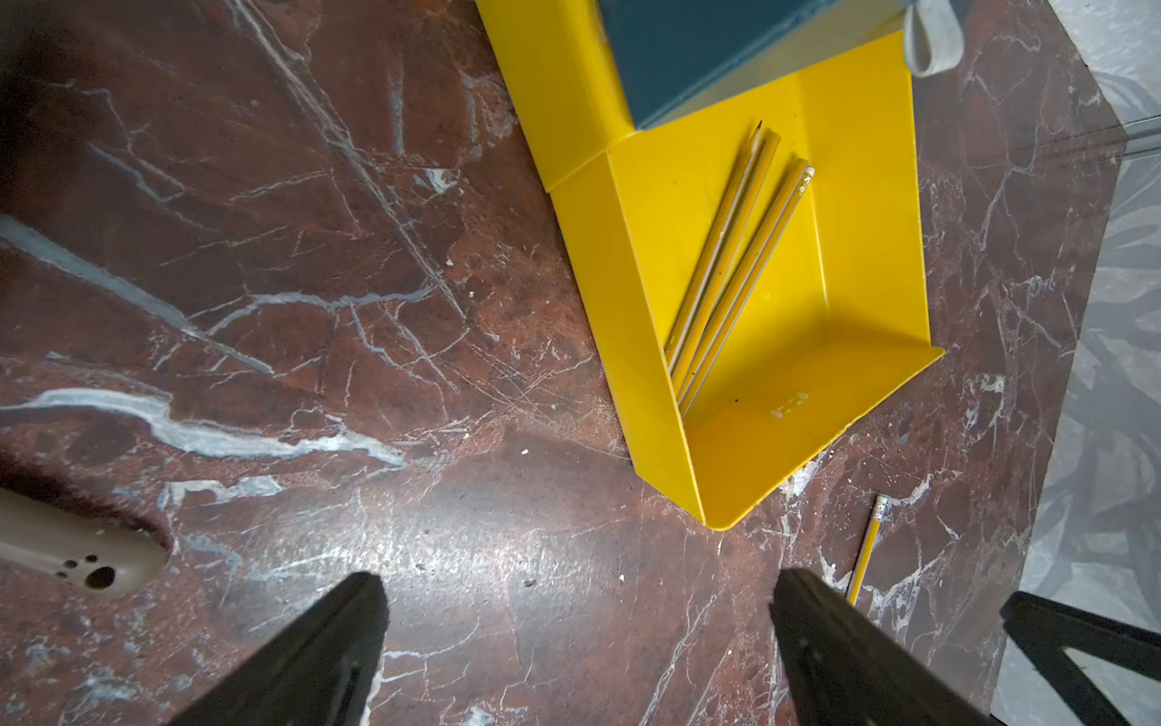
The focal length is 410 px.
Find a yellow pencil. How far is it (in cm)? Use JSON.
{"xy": [731, 245], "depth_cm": 23.9}
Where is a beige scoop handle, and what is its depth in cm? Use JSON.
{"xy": [106, 558], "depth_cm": 13.5}
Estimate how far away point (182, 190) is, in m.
0.142
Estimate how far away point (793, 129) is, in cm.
25.3
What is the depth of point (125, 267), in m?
0.138
